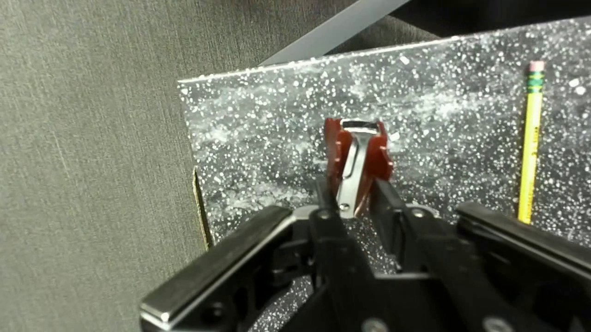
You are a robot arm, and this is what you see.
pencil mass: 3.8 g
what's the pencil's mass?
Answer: The pencil's mass is 3.8 g.
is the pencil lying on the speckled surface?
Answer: Yes, it's lying on the speckled surface.
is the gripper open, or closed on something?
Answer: It looks closed on something.
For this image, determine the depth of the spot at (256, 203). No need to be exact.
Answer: 23 centimeters.
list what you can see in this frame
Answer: gripper, red and silver tool, pencil, speckled board, grey carpet, grey metal bar
